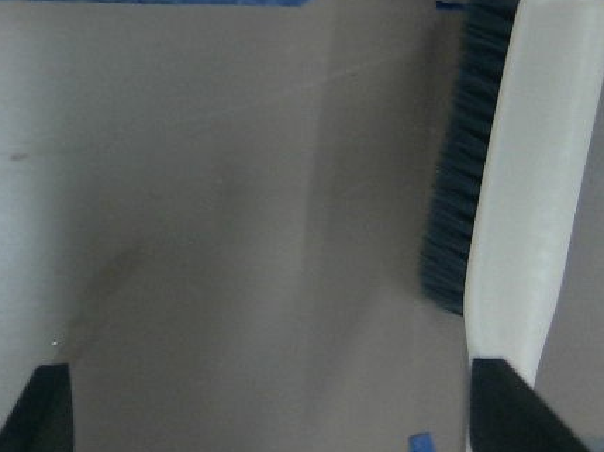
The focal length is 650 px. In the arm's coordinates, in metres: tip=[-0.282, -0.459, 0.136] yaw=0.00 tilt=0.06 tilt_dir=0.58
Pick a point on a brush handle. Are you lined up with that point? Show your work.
Brush handle: at (556, 58)
Going straight down, the gripper lands at: (228, 244)
Error right in the picture: about 0.112 m
Error up in the picture: about 0.079 m
Picture right, in the arm's axes = (cos(yaw), sin(yaw)) = (cos(0.00), sin(0.00)) = (1.000, 0.000)
Picture up, in the arm's axes = (-sin(yaw), cos(yaw)) = (0.000, 1.000)
Move = error right * picture right + error up * picture up = 0.112 * (1.000, 0.000) + 0.079 * (0.000, 1.000) = (0.112, 0.079) m
New position = tip + move = (-0.282, -0.459) + (0.112, 0.079) = (-0.170, -0.380) m
Distance to move = sqrt(0.112^2 + 0.079^2) = 0.137 m
Lined up (within 0.02 m)? 0.137 >= 0.02, so no
